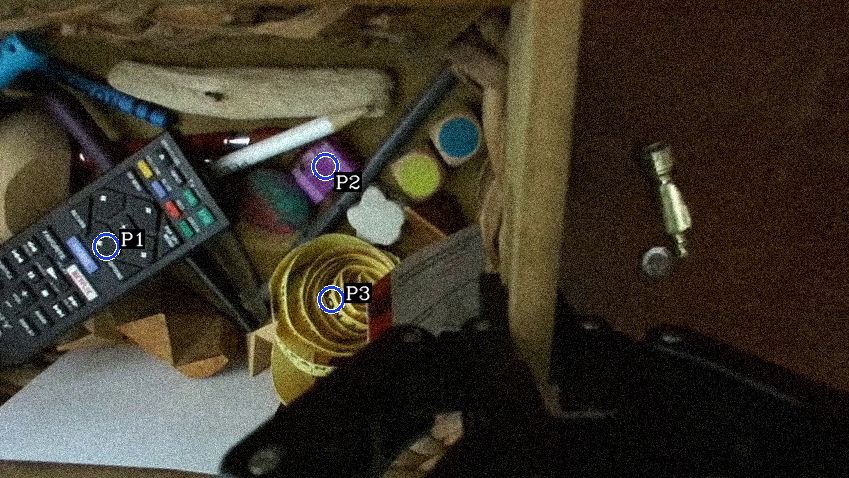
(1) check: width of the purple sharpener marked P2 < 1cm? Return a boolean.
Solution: False
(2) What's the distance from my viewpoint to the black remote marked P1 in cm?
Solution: Its depth is about 21cm.
